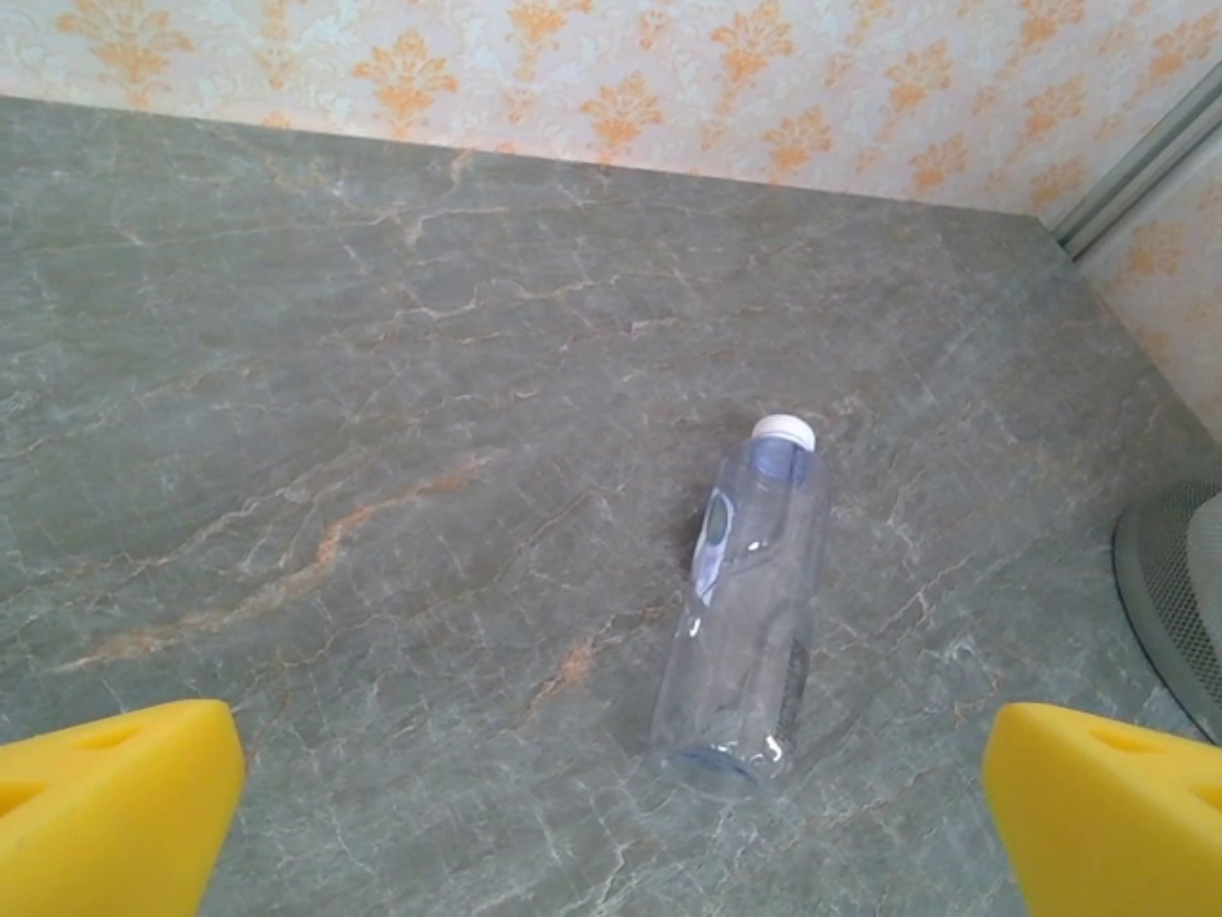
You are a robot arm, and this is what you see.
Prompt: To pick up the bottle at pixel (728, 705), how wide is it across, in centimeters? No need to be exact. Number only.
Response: 5

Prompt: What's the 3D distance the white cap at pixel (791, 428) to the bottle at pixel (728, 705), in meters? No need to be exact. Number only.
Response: 0.15

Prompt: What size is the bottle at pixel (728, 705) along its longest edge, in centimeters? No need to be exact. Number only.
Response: 18

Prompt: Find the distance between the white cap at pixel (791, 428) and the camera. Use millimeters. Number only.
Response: 369

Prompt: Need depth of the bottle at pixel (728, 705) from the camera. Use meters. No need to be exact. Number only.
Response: 0.27

